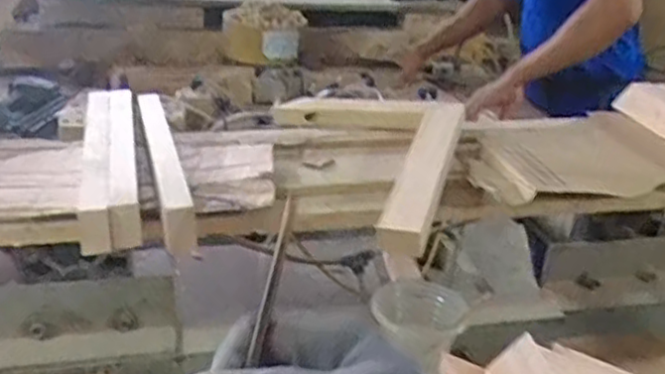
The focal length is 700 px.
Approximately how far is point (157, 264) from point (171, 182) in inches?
8.87

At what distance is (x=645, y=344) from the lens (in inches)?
41.84

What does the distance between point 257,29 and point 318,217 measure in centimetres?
126.4

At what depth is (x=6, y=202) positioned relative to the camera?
831 mm

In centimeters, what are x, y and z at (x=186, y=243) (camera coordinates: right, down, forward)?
(-15.2, 5.9, 73.1)

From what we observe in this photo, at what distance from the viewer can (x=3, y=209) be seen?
0.813 m

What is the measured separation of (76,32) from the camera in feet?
6.957

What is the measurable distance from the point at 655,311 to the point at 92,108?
35.55 inches

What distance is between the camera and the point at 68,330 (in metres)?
0.941

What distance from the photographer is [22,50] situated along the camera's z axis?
2.167 m

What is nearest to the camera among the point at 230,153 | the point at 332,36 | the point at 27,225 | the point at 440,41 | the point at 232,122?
the point at 27,225

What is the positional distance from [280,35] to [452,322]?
1.322 meters

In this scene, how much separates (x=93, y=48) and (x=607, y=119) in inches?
61.40

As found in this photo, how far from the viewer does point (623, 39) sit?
163.0cm

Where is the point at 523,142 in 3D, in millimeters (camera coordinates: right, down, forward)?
(282, -66, 1039)

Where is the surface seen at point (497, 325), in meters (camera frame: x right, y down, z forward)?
(0.242, 0.203, 1.030)

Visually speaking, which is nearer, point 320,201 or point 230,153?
point 320,201

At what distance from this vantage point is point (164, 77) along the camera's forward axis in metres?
1.828

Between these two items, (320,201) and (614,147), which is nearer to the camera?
(320,201)

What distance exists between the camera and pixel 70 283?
3.064 ft

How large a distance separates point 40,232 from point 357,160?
17.50 inches

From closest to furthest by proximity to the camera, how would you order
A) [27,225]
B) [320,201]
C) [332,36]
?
[27,225]
[320,201]
[332,36]

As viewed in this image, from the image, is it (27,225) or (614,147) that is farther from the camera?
(614,147)
